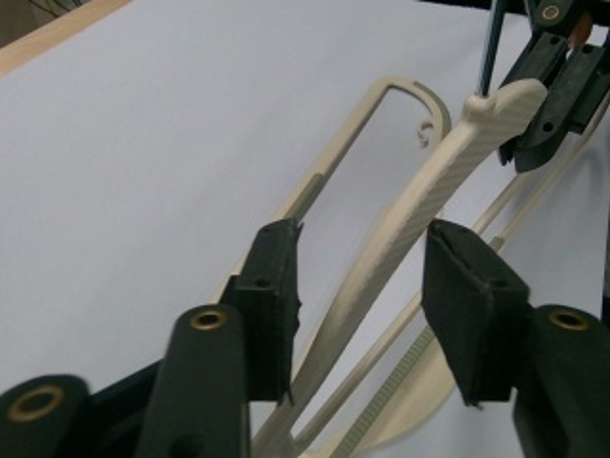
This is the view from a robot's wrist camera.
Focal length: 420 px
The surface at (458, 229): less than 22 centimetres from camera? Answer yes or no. Yes
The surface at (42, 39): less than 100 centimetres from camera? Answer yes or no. Yes
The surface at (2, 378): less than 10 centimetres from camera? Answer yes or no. No
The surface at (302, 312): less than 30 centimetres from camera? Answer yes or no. Yes
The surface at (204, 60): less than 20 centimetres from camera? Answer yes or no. No
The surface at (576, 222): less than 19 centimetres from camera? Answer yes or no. No
